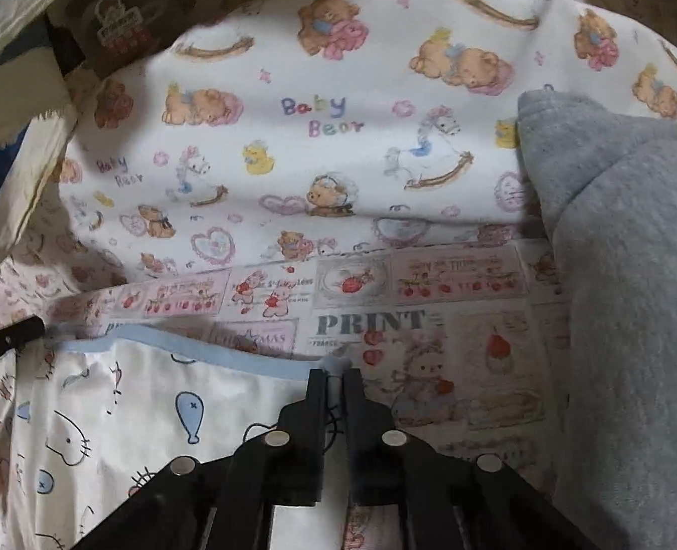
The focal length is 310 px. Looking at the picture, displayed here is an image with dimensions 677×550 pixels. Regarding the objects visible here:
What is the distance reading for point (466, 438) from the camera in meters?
0.100

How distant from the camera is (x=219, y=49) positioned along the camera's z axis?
0.352 ft

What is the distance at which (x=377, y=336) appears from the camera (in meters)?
0.140

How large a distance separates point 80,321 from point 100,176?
0.446ft

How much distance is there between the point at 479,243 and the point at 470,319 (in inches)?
1.99

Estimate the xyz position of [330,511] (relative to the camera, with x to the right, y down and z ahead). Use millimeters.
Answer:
(-3, 86, 88)

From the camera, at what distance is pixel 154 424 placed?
11.2cm

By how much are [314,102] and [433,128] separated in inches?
2.29

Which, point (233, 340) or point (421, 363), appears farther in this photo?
point (233, 340)

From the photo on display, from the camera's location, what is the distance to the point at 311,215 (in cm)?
17.5

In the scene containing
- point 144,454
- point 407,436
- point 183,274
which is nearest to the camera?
point 407,436

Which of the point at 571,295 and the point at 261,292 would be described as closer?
the point at 571,295

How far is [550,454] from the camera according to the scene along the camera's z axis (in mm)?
84

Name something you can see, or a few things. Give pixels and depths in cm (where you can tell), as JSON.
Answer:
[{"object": "white teddy-bear blanket", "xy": [334, 137], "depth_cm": 14.1}, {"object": "grey sweatshirt", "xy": [635, 312]}]

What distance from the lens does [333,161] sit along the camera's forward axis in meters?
0.147

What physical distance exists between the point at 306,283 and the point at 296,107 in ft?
0.306

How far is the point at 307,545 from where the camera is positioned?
0.080 m

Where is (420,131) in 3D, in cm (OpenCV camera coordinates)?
(4.0, -7.1, 13.6)
